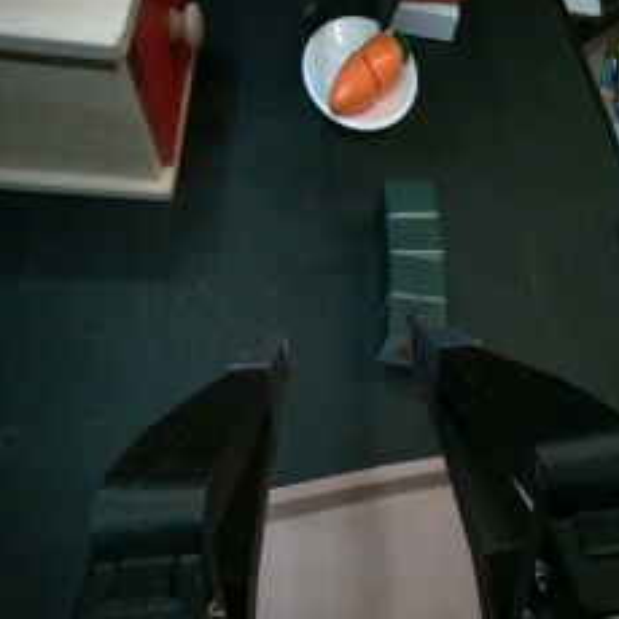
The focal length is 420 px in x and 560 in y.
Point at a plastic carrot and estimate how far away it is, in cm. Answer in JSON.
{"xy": [375, 71], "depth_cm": 34.3}
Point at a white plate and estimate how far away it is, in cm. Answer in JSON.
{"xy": [329, 49], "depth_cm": 37.3}
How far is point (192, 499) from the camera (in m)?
0.070
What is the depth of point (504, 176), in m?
0.351
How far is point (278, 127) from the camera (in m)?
0.342
